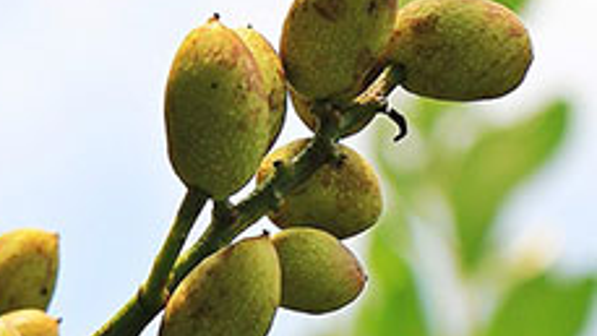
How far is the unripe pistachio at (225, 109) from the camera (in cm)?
73.5
